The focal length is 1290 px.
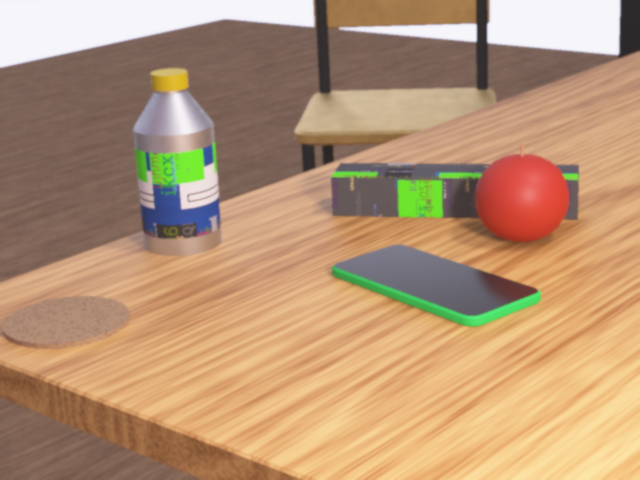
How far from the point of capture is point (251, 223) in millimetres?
1154

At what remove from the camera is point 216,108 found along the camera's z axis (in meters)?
5.132

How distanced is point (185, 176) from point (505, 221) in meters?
0.262

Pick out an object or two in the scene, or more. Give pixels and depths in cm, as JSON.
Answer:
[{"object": "coaster", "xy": [66, 322], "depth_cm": 93.9}]

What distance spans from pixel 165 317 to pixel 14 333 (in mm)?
108

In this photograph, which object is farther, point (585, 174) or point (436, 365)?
point (585, 174)

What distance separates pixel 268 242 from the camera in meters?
1.101

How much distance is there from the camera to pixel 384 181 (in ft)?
3.747

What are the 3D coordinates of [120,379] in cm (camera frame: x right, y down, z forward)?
(-13.1, 9.2, 85.0)

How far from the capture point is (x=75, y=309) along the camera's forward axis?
962mm

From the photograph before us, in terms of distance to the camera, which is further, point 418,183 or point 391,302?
point 418,183

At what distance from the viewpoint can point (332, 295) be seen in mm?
976

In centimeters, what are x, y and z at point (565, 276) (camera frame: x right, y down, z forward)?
(18.8, 2.8, 99.1)

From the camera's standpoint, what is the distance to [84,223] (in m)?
3.773

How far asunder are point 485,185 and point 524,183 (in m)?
0.034

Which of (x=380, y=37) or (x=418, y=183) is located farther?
(x=380, y=37)

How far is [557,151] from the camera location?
133.6cm
